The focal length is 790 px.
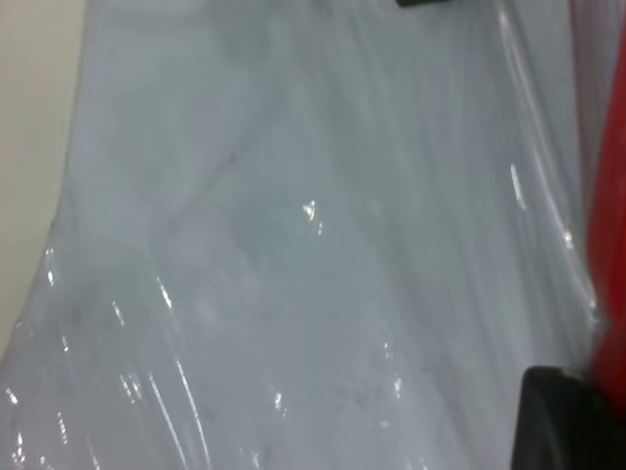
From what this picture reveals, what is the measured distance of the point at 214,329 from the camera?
0.906 feet

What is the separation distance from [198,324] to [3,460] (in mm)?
90

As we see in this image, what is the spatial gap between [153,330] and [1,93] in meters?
0.11

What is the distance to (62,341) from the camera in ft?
0.97

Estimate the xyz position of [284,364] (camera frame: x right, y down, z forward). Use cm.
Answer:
(-0.9, 4.3, 26.3)

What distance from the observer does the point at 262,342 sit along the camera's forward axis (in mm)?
268

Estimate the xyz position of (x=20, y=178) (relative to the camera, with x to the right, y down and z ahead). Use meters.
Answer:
(-0.112, -0.022, 0.300)

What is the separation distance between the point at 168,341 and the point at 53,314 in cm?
5.0

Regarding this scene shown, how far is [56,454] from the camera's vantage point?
28.5 cm

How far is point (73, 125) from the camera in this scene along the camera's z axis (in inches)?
11.66

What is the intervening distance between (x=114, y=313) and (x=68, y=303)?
0.067 ft

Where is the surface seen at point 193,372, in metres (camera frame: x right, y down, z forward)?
(-0.041, 0.048, 0.275)

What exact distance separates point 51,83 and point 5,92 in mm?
21

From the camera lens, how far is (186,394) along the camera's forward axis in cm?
27.4

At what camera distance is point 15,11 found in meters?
0.31

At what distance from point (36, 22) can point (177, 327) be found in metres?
0.13

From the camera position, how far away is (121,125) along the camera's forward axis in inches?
11.71

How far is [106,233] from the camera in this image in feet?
0.98
